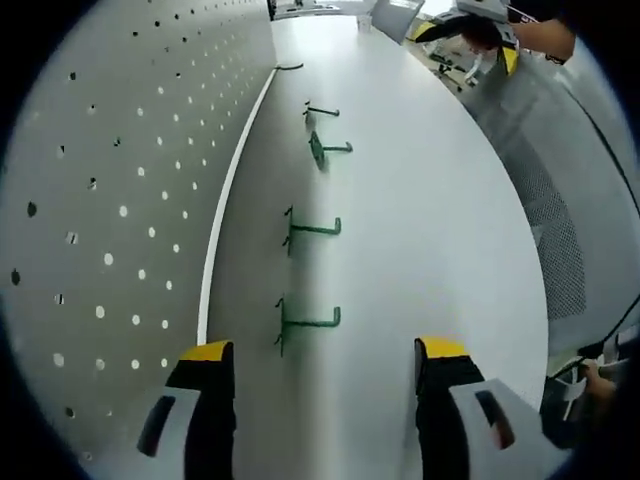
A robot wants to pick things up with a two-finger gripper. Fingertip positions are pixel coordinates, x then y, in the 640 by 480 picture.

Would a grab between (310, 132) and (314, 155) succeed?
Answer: No

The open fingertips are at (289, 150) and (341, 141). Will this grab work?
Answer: Yes

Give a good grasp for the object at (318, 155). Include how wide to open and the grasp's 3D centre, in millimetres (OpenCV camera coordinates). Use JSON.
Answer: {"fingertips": [[302, 155], [332, 147]], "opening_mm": 33, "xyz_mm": [-5, -97, 205]}

